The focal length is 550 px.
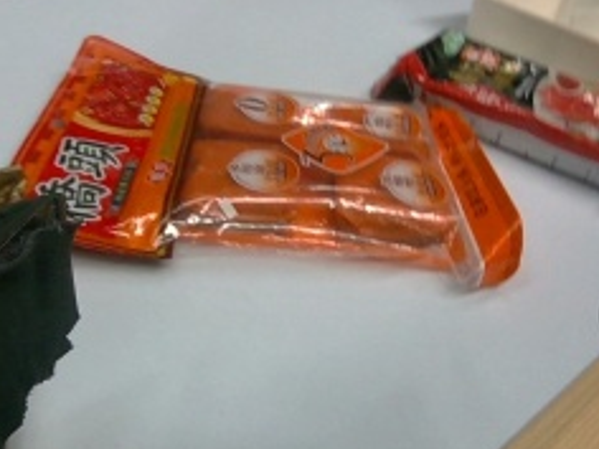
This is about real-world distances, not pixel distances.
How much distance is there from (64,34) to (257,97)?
0.625 feet

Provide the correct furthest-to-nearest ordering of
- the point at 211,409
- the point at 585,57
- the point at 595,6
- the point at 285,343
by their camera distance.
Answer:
the point at 595,6 → the point at 585,57 → the point at 285,343 → the point at 211,409

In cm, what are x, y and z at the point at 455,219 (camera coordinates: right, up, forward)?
(8.0, 0.3, 28.5)

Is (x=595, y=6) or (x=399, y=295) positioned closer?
(x=399, y=295)

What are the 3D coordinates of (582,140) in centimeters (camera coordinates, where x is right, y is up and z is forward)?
(18.2, 5.4, 35.5)

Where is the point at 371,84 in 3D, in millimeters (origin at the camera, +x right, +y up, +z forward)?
(58, 113, 440)

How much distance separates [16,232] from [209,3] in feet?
1.66

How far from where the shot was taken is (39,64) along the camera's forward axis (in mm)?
375

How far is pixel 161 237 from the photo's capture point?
25.2 cm

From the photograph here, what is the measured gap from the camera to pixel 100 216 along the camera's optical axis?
257 mm

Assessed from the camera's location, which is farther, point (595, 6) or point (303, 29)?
point (595, 6)

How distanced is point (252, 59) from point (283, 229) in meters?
0.22

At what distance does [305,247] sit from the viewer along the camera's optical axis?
0.27m

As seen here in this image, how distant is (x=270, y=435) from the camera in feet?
0.65

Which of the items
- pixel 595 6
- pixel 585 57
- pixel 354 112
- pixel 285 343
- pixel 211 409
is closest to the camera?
pixel 211 409

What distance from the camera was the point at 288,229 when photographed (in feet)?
0.89

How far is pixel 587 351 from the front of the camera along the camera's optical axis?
26.0cm

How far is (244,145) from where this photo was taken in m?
0.30

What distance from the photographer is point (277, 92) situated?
349 millimetres

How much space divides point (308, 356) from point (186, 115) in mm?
172

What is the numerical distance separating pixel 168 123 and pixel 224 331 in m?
0.15

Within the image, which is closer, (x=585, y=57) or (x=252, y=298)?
(x=252, y=298)

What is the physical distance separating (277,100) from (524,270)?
0.569 feet
